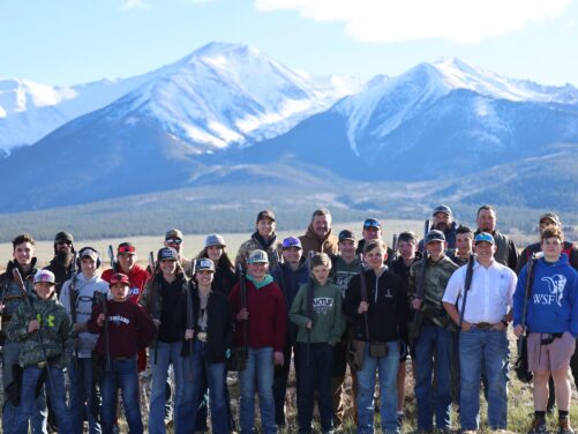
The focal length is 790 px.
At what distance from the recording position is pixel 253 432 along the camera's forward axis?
9.80m

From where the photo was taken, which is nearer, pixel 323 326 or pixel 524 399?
pixel 323 326

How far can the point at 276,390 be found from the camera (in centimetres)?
1059

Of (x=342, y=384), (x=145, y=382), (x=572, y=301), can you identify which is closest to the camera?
(x=572, y=301)

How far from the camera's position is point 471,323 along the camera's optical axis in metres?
9.07

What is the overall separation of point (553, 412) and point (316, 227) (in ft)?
12.9

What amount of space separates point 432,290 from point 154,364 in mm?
3523

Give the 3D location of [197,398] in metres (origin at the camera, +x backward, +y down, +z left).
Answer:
(-9.90, 2.28, 1.14)

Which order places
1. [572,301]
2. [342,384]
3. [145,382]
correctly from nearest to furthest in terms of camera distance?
1. [572,301]
2. [342,384]
3. [145,382]

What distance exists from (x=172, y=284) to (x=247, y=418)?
189 centimetres

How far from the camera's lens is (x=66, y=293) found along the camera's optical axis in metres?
9.90

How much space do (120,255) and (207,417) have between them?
2.65 meters

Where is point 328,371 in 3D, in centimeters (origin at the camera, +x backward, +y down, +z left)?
(-986, 192, -49)

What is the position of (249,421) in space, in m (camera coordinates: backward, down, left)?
(-9.75, 2.53, 0.48)

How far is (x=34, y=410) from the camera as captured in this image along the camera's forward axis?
9.34 metres

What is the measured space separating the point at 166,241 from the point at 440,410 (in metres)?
4.27

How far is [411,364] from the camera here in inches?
485

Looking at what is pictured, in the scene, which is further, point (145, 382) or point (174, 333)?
point (145, 382)

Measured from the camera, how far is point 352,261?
10290 millimetres

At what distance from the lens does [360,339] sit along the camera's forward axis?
956 cm

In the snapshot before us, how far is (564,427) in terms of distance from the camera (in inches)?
350

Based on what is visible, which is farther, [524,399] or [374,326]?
[524,399]

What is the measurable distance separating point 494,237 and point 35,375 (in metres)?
6.13
